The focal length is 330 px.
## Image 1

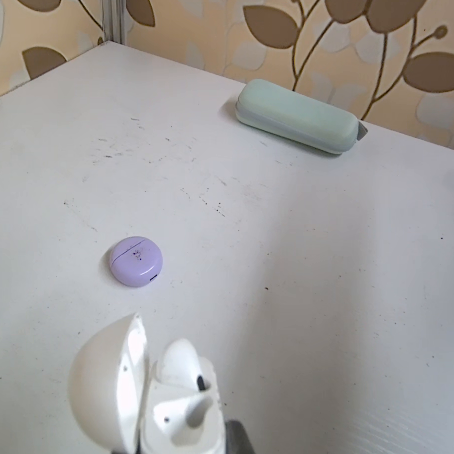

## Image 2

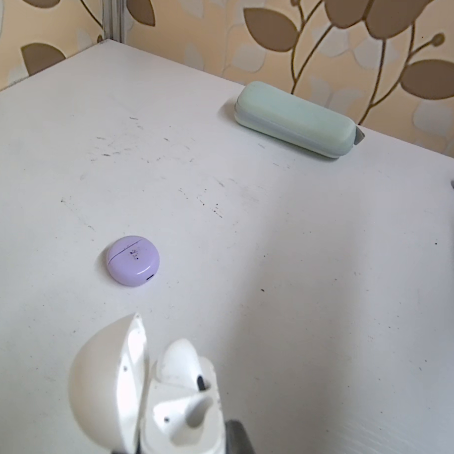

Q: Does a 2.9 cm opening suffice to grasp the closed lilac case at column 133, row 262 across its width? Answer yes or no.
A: No.
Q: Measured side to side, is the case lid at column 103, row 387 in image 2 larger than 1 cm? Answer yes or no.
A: Yes.
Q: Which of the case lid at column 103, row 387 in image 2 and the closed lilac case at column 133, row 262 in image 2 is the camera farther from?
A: The closed lilac case.
